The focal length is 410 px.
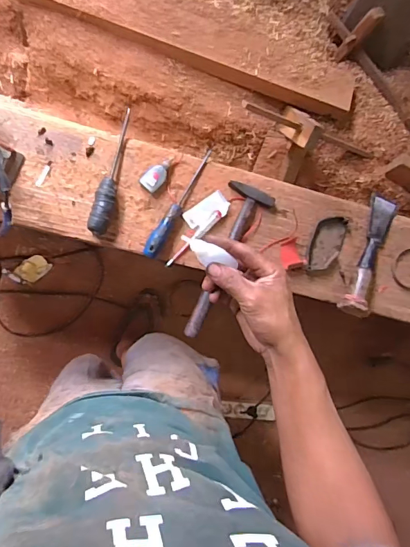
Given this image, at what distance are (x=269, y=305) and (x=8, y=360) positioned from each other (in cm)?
116.1

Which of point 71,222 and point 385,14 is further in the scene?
point 385,14

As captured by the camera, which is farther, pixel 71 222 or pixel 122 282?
pixel 122 282

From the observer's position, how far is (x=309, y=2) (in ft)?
3.159

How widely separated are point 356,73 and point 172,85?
42.9 centimetres

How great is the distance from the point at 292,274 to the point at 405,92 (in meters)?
0.570

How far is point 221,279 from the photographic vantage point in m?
0.464

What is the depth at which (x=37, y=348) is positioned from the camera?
1.362m

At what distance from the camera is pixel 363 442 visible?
5.450ft

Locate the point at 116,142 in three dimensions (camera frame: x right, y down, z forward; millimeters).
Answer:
(-157, -232, 729)

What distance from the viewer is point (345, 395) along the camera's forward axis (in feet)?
5.503

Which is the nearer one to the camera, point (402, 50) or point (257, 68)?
point (257, 68)

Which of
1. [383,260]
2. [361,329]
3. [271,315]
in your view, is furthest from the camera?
[361,329]

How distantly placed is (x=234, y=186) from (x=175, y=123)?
26.6cm

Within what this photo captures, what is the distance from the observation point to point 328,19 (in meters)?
0.967

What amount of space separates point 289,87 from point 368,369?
116.2 centimetres

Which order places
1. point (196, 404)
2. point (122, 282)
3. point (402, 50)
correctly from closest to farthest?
point (196, 404), point (402, 50), point (122, 282)

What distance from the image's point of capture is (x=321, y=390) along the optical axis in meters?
0.463

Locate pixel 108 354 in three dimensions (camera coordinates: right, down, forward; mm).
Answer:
(-323, 270, 1371)

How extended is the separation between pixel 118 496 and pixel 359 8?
105.6 cm

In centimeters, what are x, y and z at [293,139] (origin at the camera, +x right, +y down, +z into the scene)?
(18.9, -28.4, 87.0)

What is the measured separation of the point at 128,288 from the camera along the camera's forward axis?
55.56 inches

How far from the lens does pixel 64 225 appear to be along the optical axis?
2.339ft
